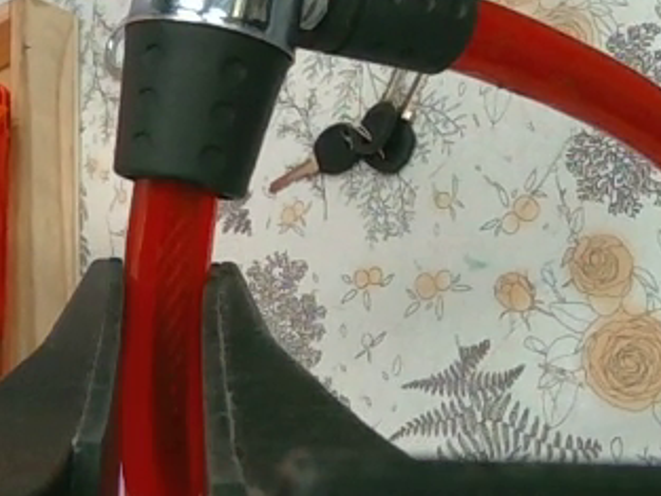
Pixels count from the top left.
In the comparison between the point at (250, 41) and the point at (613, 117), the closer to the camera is the point at (250, 41).
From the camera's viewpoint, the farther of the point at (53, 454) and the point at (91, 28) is the point at (91, 28).
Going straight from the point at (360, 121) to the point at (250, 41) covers 379 millimeters.
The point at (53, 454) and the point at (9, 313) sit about 519 millimeters from each other.
